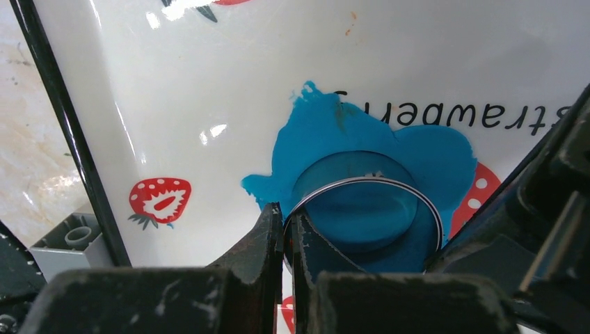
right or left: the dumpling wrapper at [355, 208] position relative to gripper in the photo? Right.
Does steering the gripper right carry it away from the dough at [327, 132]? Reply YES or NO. NO.
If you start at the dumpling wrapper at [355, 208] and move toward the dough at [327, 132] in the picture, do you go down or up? Up.
